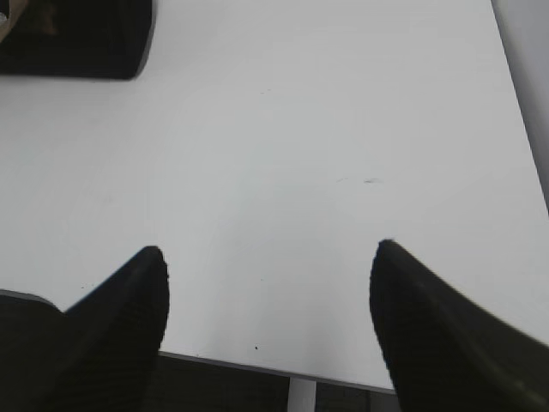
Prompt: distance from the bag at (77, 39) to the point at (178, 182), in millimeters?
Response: Approximately 167 mm

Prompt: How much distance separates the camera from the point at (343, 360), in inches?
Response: Approximately 12.0 in

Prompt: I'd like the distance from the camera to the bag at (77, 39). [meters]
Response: Approximately 0.393 m

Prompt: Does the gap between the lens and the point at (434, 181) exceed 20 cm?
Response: Yes

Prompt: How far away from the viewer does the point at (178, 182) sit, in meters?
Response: Approximately 0.371 m

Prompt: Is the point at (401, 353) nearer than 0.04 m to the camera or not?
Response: No

